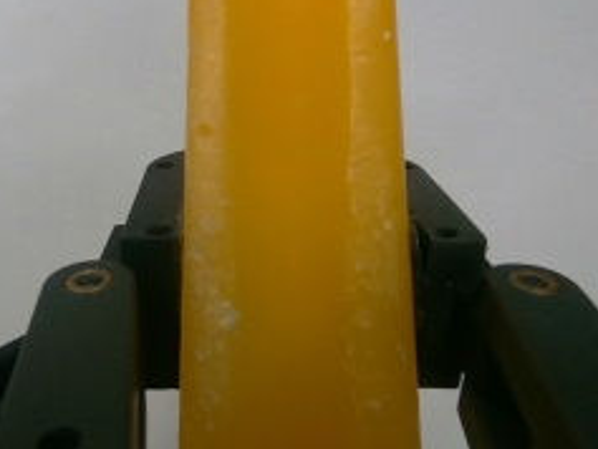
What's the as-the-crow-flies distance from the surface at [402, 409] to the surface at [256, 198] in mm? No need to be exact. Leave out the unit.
35
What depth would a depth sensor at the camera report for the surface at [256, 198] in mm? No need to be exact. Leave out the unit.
78
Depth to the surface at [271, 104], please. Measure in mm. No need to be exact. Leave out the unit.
80
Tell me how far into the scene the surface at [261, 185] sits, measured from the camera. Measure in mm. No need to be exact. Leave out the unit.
78
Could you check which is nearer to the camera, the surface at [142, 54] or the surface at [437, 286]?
surface at [437, 286]
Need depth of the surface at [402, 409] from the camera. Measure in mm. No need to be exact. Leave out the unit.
75
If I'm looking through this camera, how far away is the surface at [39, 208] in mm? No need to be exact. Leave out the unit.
199
